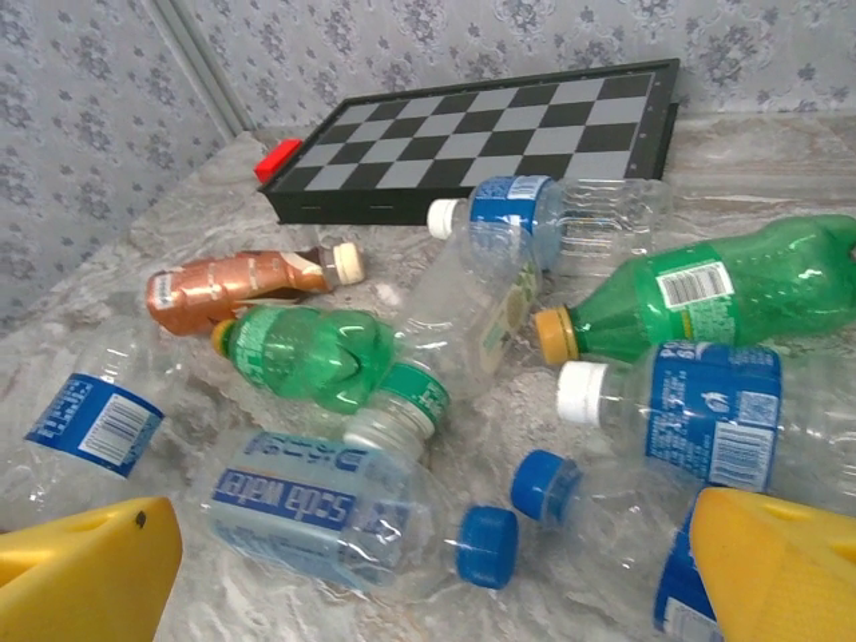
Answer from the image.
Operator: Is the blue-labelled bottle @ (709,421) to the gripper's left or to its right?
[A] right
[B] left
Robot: [A] right
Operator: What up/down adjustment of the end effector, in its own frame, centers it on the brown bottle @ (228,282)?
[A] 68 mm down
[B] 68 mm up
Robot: [A] 68 mm down
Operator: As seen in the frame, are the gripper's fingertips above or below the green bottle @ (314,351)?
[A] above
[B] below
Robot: [B] below
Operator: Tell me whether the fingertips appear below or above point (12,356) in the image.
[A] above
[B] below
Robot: [B] below
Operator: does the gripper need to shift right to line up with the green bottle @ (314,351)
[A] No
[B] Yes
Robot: [A] No
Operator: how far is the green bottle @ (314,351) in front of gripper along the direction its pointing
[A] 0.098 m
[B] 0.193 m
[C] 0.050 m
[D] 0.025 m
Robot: [B] 0.193 m
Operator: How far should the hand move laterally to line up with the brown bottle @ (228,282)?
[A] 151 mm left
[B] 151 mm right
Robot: [A] 151 mm left
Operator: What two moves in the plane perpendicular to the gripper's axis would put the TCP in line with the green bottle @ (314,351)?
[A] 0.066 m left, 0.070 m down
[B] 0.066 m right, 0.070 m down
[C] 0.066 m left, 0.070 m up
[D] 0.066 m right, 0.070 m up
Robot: [A] 0.066 m left, 0.070 m down
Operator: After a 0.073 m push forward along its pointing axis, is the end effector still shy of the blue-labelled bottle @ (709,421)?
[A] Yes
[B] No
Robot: [A] Yes
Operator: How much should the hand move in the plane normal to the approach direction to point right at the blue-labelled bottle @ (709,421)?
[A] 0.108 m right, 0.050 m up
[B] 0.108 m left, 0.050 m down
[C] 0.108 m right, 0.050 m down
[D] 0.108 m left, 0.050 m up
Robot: [C] 0.108 m right, 0.050 m down
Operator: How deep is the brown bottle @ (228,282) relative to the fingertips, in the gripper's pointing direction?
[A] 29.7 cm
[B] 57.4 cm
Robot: [A] 29.7 cm
